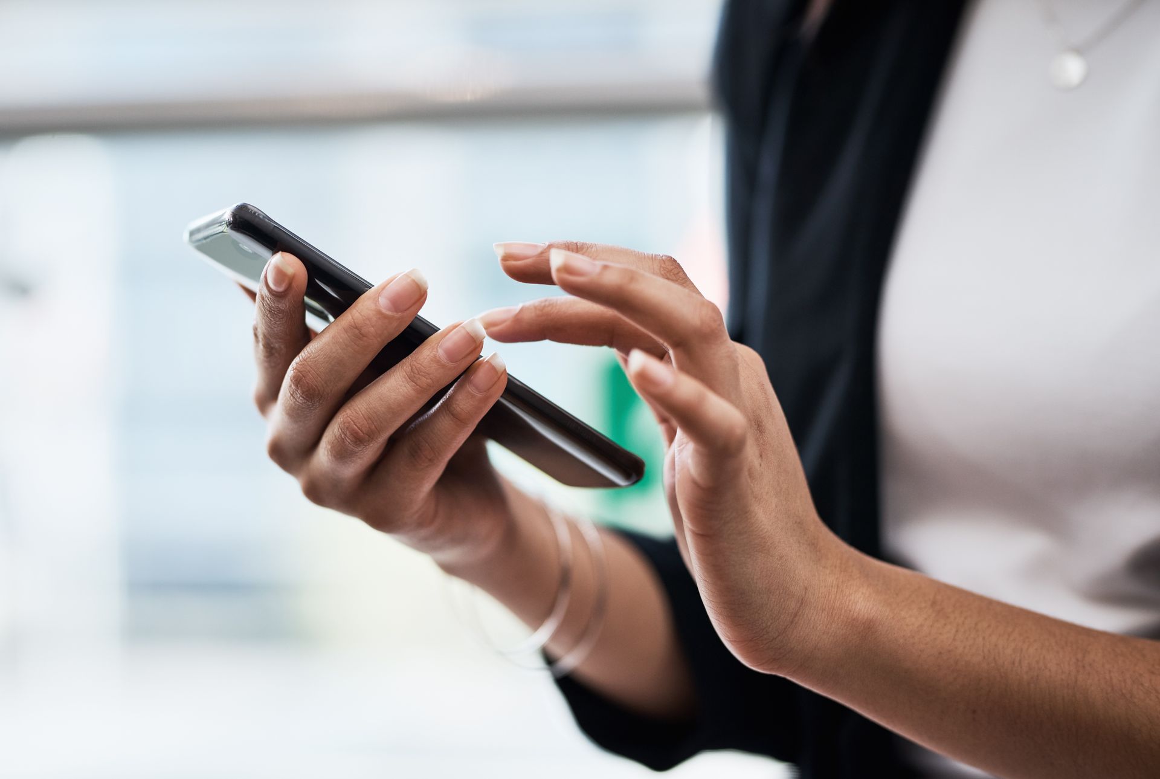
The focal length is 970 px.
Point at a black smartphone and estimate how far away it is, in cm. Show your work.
Location: (342, 287)
Opposite edges: (203, 217), (635, 482)
Size in pixels = √((635 − 203)² + (482 − 217)²) = 507 px
Physical size ≈ 13.9 cm
Depth = focal length × physical size / size in pixels = 970 × 13.9 / 507 = 26.6 cm
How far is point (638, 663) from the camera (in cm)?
39.9
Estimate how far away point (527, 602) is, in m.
0.364
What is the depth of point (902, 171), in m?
0.379
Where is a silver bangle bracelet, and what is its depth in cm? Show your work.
Location: (558, 604)
Opposite edges: (519, 666), (597, 529)
Size in pixels = √((597 − 519)² + (666 − 529)²) = 158 px
Physical size ≈ 6.2 cm
Depth = focal length × physical size / size in pixels = 970 × 6.2 / 158 = 38.1 cm
